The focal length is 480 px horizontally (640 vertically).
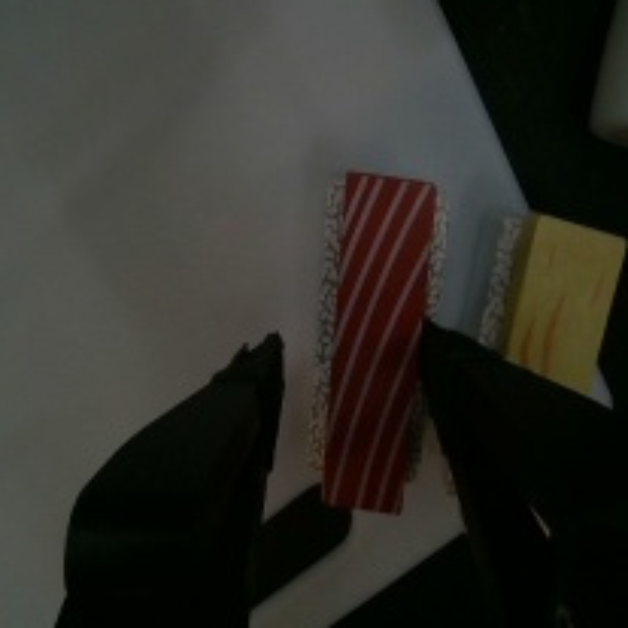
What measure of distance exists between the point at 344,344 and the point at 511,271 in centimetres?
5.2

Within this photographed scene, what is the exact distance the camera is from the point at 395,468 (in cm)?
14.3

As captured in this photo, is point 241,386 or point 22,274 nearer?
point 241,386

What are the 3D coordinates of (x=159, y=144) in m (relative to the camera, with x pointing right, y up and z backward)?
(-0.054, 0.044, -0.166)

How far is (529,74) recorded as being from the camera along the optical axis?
15.1cm

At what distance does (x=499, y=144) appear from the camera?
0.154m

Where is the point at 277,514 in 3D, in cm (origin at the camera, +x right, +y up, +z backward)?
(-1.4, -5.9, -18.8)

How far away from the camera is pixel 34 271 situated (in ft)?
0.585

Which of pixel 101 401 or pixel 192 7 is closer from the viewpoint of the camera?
pixel 192 7

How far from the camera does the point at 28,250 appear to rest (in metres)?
0.177

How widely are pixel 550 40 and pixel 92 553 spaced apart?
16.3 cm

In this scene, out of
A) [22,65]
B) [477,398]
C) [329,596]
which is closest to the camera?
[477,398]

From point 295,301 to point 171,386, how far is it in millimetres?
54

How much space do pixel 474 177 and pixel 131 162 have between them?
118 millimetres

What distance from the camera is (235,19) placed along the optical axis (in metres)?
0.157

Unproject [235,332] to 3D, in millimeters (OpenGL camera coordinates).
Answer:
(-28, -5, -174)

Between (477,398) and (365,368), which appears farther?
(365,368)

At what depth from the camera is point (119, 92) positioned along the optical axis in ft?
0.540

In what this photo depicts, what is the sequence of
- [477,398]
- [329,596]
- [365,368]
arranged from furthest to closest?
[329,596] → [365,368] → [477,398]

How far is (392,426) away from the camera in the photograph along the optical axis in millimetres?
142

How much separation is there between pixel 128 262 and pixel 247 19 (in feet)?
0.250

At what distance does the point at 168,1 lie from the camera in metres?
0.158

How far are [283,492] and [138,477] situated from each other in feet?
0.369
